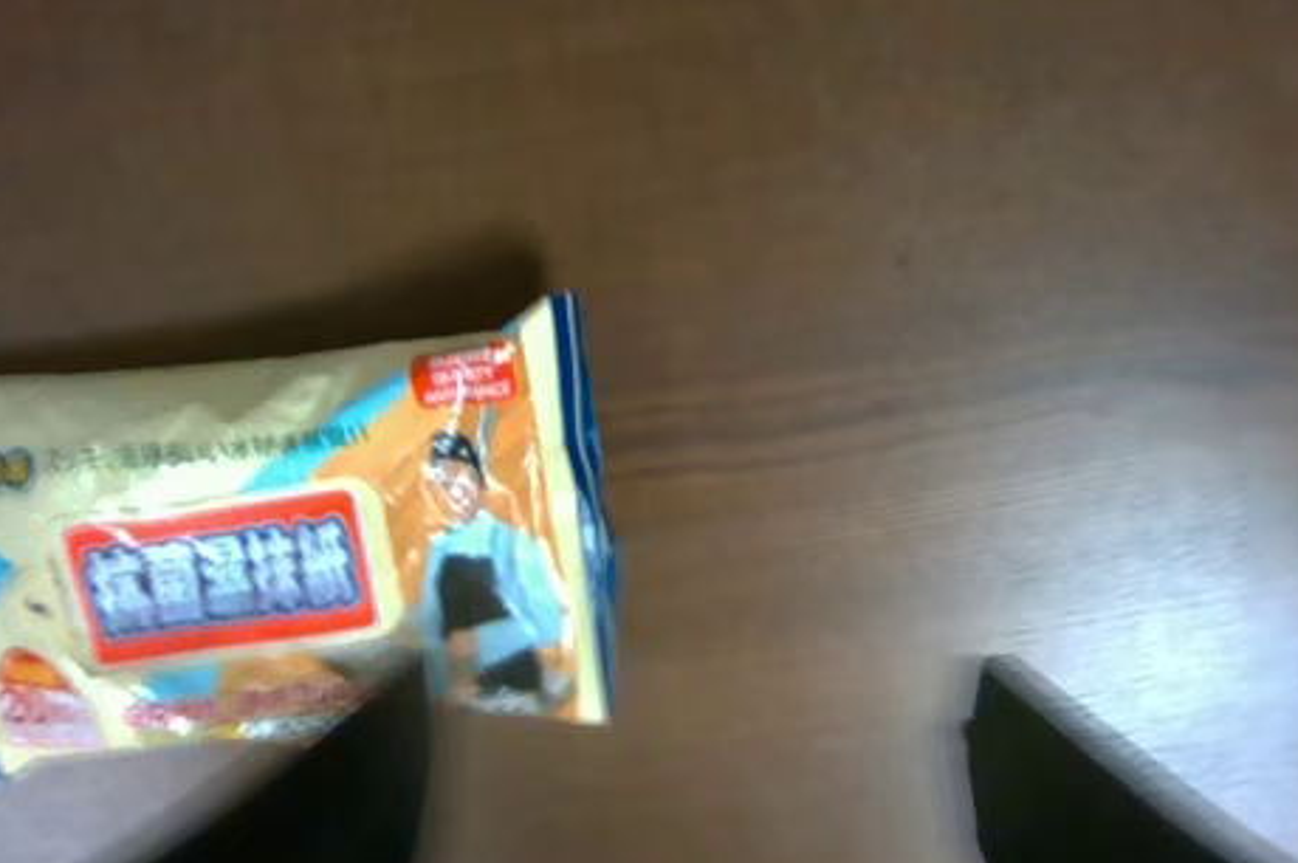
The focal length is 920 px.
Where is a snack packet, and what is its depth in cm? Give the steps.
Location: (182, 540)
Opposite edges: (201, 366), (246, 736)
Size in pixels = sqrt((246 - 201)^2 + (736 - 366)^2) = 373 px
Physical size ≈ 11.3 cm
Depth = focal length * physical size / size in pixels = 920 * 11.3 / 373 = 27.9 cm
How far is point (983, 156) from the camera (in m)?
0.273
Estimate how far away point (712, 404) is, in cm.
28.9
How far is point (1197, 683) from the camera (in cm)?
31.1
